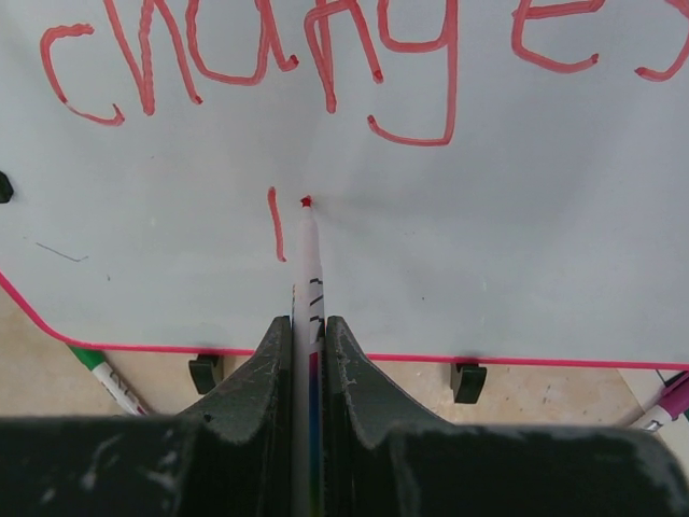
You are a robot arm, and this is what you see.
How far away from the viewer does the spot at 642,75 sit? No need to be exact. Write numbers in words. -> Five inches.
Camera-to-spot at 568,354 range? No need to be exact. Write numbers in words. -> Ten inches.
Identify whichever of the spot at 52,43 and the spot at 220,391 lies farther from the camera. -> The spot at 52,43.
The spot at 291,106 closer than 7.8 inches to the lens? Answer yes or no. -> Yes.
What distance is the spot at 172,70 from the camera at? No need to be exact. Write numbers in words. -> Six inches.
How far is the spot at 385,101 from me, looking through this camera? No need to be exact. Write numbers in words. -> Six inches.
